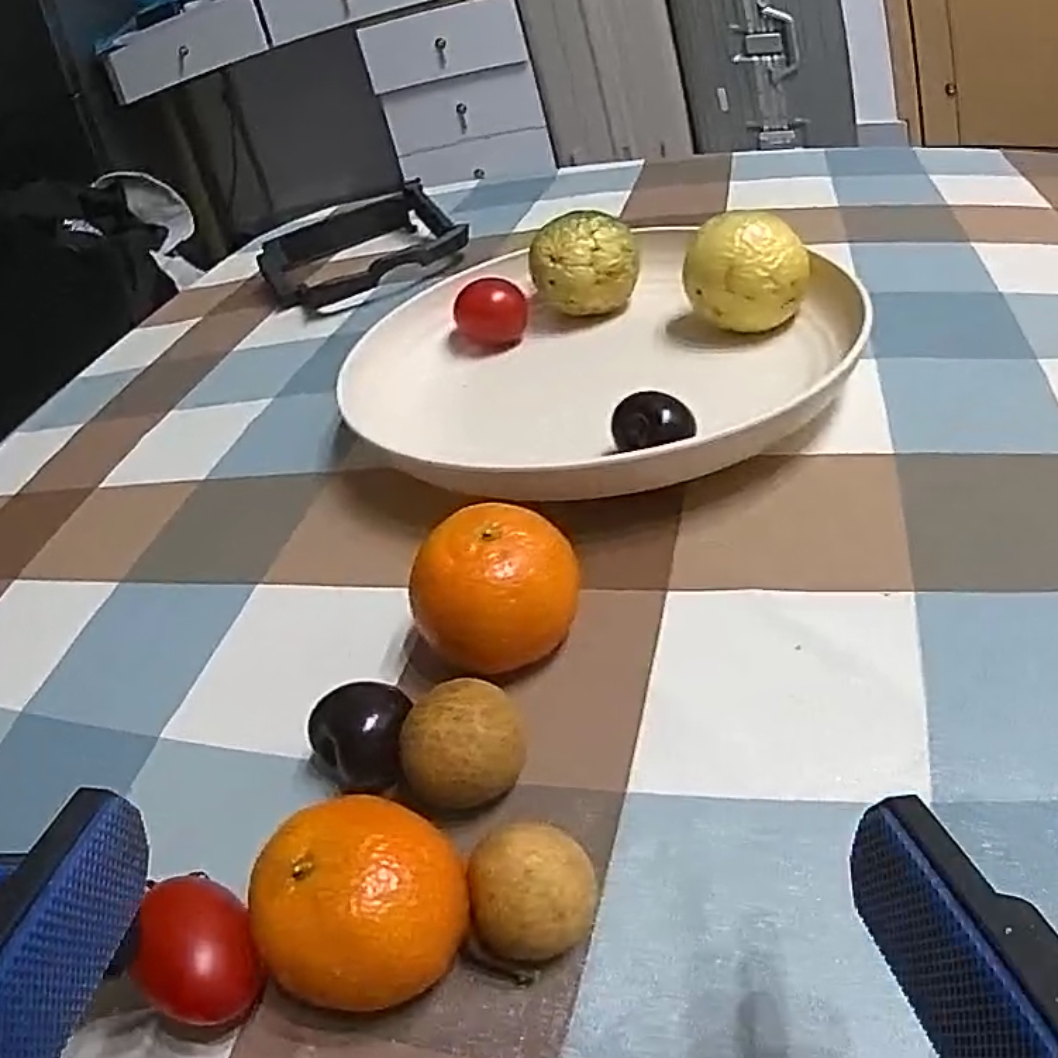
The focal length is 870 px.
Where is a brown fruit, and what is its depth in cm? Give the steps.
Position in the image: (461, 743)
Edge pixels: (462, 678), (462, 816)
Size in pixels = 816 - 678 = 138 px
Actual size ≈ 3.1 cm
Depth = focal length × actual size / size in pixels = 870 × 3.1 / 138 = 19.5 cm
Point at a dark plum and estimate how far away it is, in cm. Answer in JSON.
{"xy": [651, 421], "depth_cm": 26.4}
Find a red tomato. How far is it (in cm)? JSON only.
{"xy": [193, 950], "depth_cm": 15.1}
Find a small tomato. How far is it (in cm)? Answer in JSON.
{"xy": [489, 309], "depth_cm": 36.2}
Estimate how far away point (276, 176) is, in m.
2.495
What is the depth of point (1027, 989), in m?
0.065
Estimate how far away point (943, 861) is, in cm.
8.8
